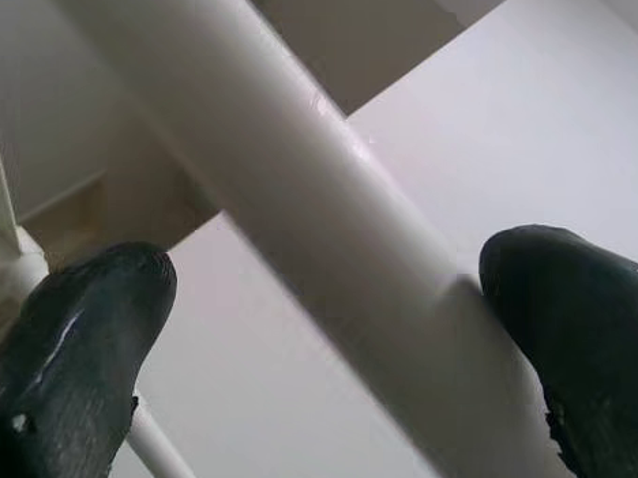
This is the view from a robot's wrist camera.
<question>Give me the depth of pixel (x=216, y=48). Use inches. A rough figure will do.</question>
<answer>I'd estimate 3 in.</answer>
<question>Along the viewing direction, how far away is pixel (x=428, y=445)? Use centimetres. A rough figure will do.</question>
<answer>Looks like 9 cm.</answer>
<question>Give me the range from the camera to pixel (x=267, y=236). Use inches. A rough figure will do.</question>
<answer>Depth: 3 in.</answer>
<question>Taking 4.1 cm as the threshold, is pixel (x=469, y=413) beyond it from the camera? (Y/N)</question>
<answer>Y.</answer>
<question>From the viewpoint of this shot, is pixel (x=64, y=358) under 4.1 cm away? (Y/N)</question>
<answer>N.</answer>
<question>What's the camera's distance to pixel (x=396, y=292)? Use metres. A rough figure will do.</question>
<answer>Pixel (x=396, y=292) sits about 0.09 m away.</answer>
